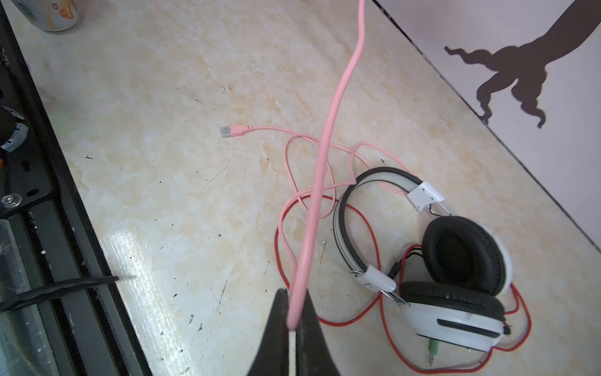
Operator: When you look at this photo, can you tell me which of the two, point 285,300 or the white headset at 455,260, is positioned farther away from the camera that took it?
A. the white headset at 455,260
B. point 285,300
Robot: A
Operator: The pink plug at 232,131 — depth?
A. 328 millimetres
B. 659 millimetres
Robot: A
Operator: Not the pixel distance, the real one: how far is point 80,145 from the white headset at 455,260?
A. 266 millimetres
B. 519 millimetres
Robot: B
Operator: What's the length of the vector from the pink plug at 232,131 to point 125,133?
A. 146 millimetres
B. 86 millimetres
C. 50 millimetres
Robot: A
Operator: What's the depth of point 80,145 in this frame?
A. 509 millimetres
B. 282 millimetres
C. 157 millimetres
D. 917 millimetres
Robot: B
